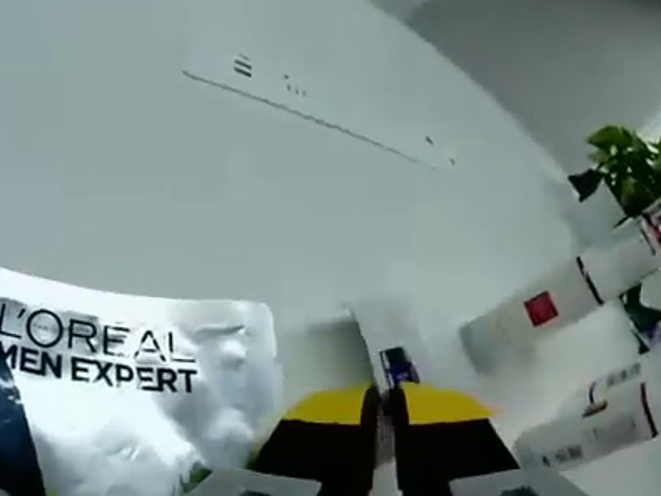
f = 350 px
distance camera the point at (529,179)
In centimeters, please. It's roughly 58.6 centimeters from the lens.
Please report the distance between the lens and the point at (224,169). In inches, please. 6.1 inches.
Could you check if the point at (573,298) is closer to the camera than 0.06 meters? No
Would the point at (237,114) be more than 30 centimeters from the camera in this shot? No
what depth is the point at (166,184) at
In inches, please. 5.2 inches or so.
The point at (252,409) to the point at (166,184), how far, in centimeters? About 9.1 centimeters apart.
